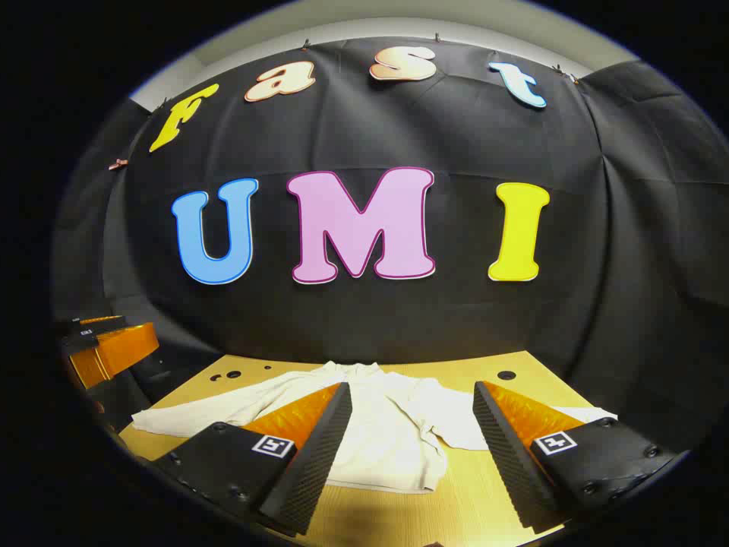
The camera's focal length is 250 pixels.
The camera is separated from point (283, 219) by 57.1 cm.
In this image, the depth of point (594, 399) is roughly 44.0 cm.
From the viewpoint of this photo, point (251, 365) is 69.8 cm away.
